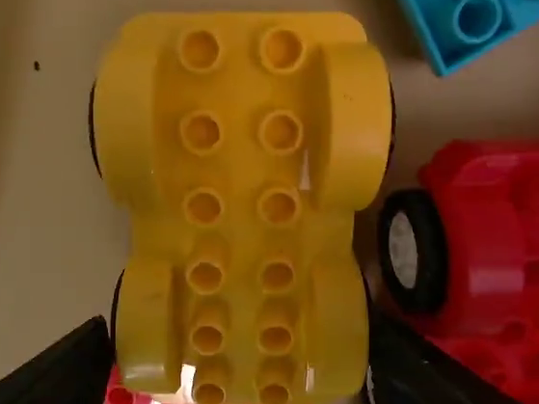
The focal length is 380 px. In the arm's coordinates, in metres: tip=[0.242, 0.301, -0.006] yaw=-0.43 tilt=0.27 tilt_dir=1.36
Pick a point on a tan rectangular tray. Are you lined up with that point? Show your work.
Tan rectangular tray: at (32, 243)
Going straight down, the gripper lands at: (240, 336)
Gap right in the image ≈ -0.063 m
Gap up in the image ≈ 0.018 m
Image right, in the arm's axes = (cos(yaw), sin(yaw)) = (cos(-0.43), sin(-0.43)) = (0.909, -0.417)
Image up, in the arm's axes = (-sin(yaw), cos(yaw)) = (0.417, 0.909)
Move = gap right × image right + gap up × image up = -0.063 × (0.909, -0.417) + 0.018 × (0.417, 0.909) = (-0.050, 0.043) m
New position = tip + move = (0.242, 0.301) + (-0.050, 0.043) = (0.192, 0.344) m
Distance to move = √((-0.050)² + 0.043²) = 0.066 m
Lined up (within 0.02 m)? 0.066 ≥ 0.02, so no
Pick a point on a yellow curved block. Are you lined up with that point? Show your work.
Yellow curved block: at (242, 125)
Going straight down, the gripper lands at: (240, 336)
Gap right in the image ≈ 0.000 m
Gap up in the image ≈ 0.052 m
Image right, in the arm's axes = (cos(yaw), sin(yaw)) = (cos(-0.43), sin(-0.43)) = (0.909, -0.417)
Image up, in the arm's axes = (-sin(yaw), cos(yaw)) = (0.417, 0.909)
Move = gap right × image right + gap up × image up = 0.000 × (0.909, -0.417) + 0.052 × (0.417, 0.909) = (0.022, 0.047) m
New position = tip + move = (0.242, 0.301) + (0.022, 0.047) = (0.264, 0.348) m
Distance to move = √(0.022² + 0.047²) = 0.052 m
Lined up (within 0.02 m)? 0.052 ≥ 0.02, so no
